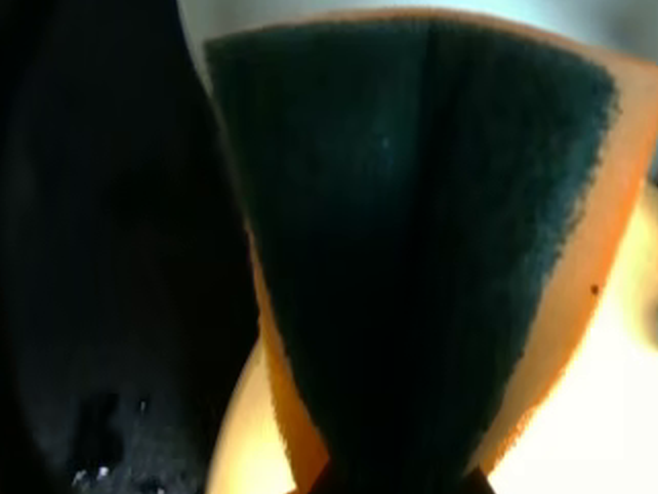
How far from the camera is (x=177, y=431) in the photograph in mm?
189

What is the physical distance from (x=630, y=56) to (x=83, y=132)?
7.52 inches

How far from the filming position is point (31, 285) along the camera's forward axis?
0.617ft

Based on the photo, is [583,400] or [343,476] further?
[583,400]

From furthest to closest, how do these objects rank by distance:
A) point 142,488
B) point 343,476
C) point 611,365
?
1. point 611,365
2. point 142,488
3. point 343,476

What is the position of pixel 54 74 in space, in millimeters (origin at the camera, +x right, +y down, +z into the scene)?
(-78, -49, 197)

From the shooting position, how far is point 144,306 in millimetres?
193

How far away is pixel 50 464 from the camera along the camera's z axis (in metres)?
0.182

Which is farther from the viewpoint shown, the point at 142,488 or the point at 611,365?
the point at 611,365

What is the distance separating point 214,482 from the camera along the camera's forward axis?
0.610ft

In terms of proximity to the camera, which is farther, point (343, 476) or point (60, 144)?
point (60, 144)

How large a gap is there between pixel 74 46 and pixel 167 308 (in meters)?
0.081

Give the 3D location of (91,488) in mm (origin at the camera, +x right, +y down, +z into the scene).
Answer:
(-62, 64, 183)

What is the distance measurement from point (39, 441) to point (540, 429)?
142mm

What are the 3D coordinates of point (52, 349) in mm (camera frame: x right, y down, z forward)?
(-73, 27, 187)

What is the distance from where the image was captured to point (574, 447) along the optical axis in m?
0.202

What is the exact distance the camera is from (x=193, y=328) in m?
0.194

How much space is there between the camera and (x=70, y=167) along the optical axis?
195 millimetres

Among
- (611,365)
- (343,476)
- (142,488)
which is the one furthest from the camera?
(611,365)

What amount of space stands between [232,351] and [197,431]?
2.4 cm

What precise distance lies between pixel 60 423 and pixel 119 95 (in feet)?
0.305

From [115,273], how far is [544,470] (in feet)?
0.459

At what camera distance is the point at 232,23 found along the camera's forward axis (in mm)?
208
